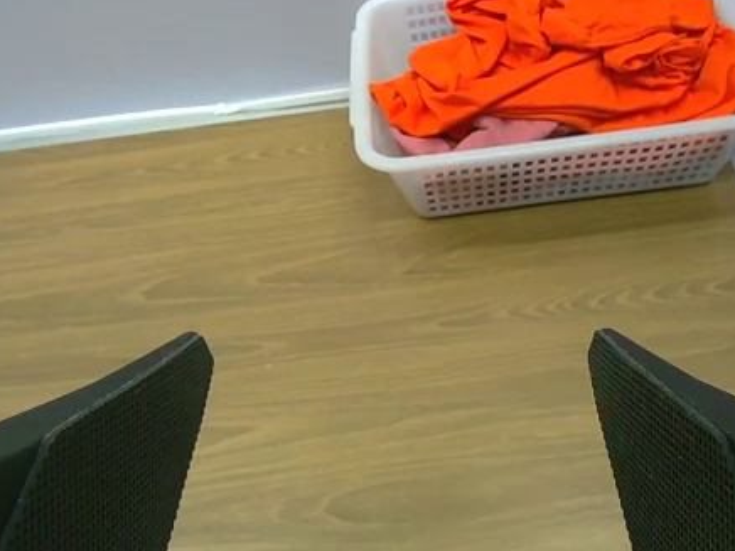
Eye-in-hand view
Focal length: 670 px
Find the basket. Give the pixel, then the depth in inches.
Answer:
x=568, y=176, 22 inches
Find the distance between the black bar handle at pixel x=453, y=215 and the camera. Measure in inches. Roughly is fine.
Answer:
can't see any black bar handle
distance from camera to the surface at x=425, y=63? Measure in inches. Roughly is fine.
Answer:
approx. 23 inches
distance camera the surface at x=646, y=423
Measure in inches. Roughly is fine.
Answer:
approx. 4 inches
